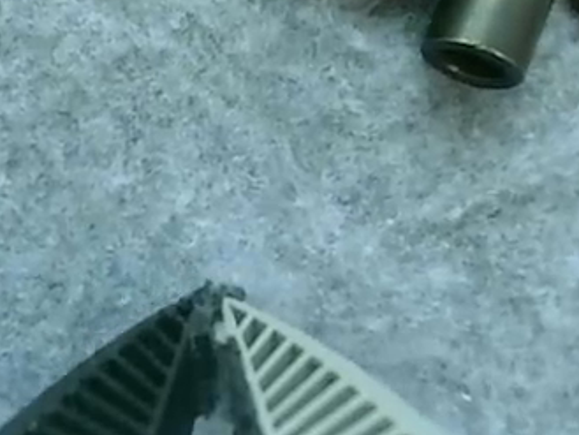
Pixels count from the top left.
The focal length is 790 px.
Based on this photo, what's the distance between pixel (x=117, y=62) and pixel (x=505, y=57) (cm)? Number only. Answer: 6.5
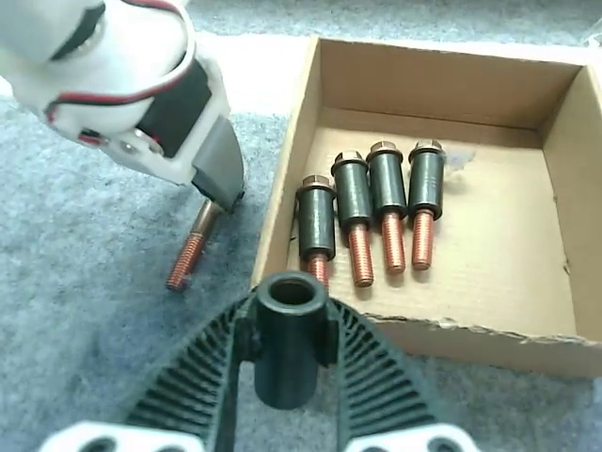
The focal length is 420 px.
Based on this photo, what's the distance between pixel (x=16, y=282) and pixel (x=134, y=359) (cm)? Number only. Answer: 7.4
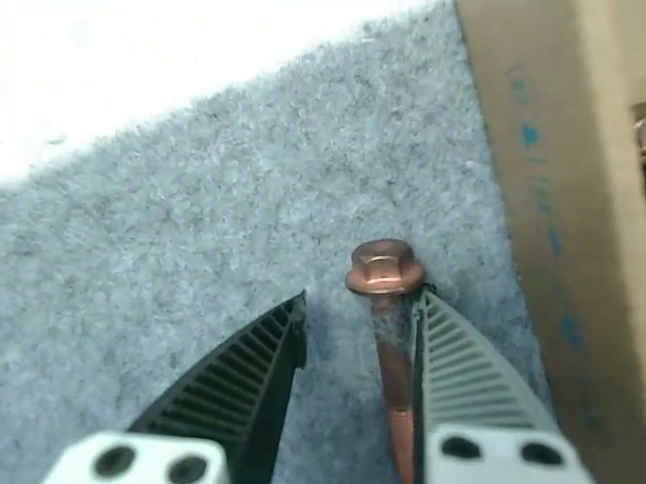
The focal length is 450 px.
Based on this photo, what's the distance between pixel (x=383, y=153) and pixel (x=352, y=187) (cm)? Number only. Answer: 1.3
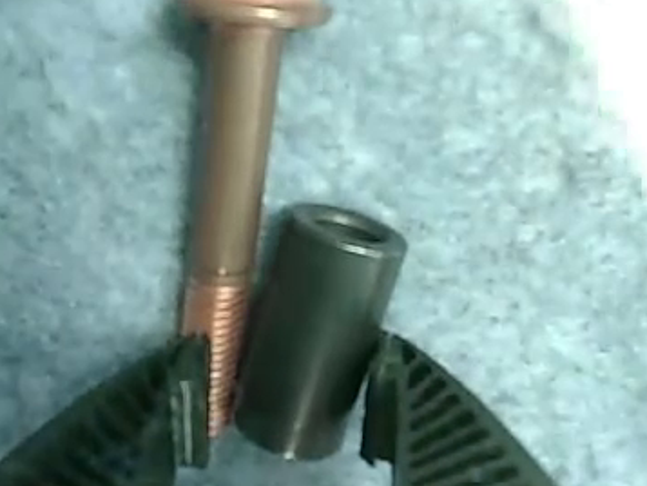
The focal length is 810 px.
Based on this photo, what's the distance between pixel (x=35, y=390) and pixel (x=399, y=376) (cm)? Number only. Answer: 5.9
